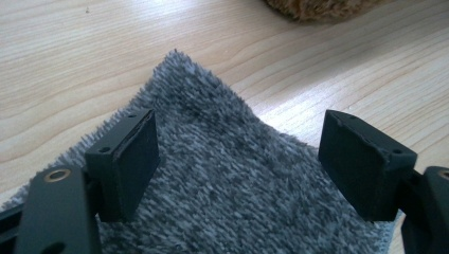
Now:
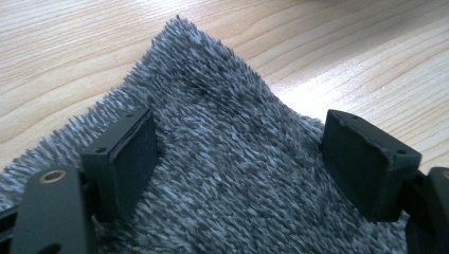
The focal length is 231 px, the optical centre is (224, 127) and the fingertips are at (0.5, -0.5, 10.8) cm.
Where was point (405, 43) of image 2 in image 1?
[369, 69]
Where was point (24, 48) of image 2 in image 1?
[39, 72]
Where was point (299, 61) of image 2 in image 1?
[278, 84]
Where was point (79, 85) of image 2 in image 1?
[88, 105]
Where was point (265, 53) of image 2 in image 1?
[249, 77]
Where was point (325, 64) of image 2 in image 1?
[301, 86]
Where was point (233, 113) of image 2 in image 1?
[221, 132]
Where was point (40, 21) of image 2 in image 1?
[53, 48]
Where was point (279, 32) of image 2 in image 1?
[262, 58]
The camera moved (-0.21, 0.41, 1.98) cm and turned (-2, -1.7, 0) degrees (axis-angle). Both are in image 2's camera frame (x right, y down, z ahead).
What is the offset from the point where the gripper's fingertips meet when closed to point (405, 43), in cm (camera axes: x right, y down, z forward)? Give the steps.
Same point in image 1: (369, 69)
Lens distortion: small
Corrected for the turn = (369, 69) rotated by (2, 1.7, 0) degrees = (380, 59)
Shift in x = 380 - 405 = -25 px
Pixels from centre = 380 - 224 = 156 px
Depth = (focal length × move right - pixels from centre × move ahead) / shift = (231 × (-0.21) - 156 × 1.98) / (-25) = (-48.51 - 308.88) / (-25) = -357.39 / (-25) = 14.3 cm
Right of the camera = (x - centre x) × depth / focal length = (405 - 224) × 14.3 / 231 = 11.2 cm
Down from the camera = (y - centre y) × depth / focal length = (43 - 127) × 14.3 / 231 = -5.2 cm
From the fingertips = (right, down, depth) - fingertips = (11.2, -5.2, 14.3) - (0.5, -0.5, 10.8) = (10.7, -4.7, 3.5) cm
If I closed now, would that point be between the fingertips? no
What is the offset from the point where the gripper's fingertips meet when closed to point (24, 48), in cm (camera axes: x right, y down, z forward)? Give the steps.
Same point in image 1: (39, 72)
Lens distortion: small
Corrected for the turn = (39, 72) rotated by (2, 1.7, 0) degrees = (48, 65)
Shift in x = 48 - 24 = 24 px
Pixels from centre = 48 - 224 = -176 px
Depth = (focal length × move right - pixels from centre × move ahead) / shift = (231 × (-0.21) - (-176) × 1.98) / 24 = (-48.51 - (-348.48)) / 24 = 299.97 / 24 = 12.5 cm
Right of the camera = (x - centre x) × depth / focal length = (24 - 224) × 12.5 / 231 = -10.8 cm
Down from the camera = (y - centre y) × depth / focal length = (48 - 127) × 12.5 / 231 = -4.3 cm
From the fingertips = (right, down, depth) - fingertips = (-10.8, -4.3, 12.5) - (0.5, -0.5, 10.8) = (-11.3, -3.8, 1.7) cm
If I closed now, would that point be between the fingertips? no
